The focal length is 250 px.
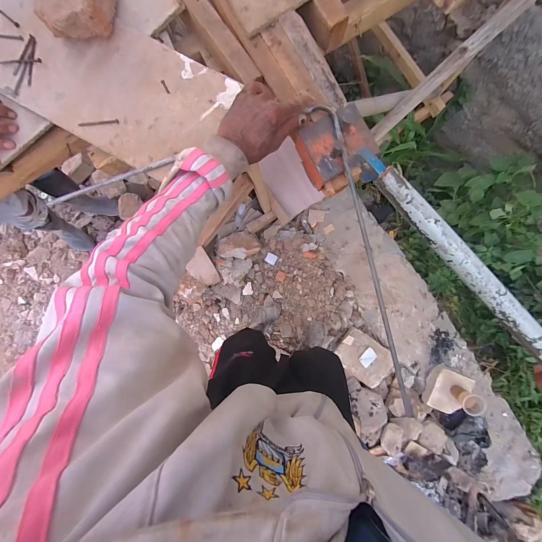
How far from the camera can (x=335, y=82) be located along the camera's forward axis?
397 mm

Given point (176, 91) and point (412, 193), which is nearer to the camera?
point (412, 193)

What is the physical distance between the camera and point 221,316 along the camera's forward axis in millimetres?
1396

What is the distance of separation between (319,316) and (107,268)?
122.4cm

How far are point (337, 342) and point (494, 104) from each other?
1.363 metres

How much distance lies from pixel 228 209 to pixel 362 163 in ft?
2.812

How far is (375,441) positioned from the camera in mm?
1275

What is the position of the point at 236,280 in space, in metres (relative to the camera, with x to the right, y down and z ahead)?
(-0.180, 0.050, 1.317)

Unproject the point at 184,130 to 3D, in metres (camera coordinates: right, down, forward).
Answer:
(-0.141, -0.229, 0.412)

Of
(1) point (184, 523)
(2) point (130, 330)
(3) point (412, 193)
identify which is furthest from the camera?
(3) point (412, 193)

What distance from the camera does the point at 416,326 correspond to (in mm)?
1361

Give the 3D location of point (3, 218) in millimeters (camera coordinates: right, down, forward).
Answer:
(-974, -192, 919)

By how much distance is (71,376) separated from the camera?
181mm

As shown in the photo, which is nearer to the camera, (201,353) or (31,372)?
(31,372)

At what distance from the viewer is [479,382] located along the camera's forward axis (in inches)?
52.66

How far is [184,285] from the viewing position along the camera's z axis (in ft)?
4.349

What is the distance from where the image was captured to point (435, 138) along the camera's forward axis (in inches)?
58.21

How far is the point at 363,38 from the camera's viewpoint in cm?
151.1

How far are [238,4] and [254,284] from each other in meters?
1.097

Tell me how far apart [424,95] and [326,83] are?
2.578ft

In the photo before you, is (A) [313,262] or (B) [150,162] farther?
(A) [313,262]

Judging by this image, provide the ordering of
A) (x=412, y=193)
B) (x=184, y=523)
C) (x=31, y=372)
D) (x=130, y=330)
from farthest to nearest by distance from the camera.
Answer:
(x=412, y=193) > (x=130, y=330) > (x=31, y=372) > (x=184, y=523)

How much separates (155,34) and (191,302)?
3.776 ft
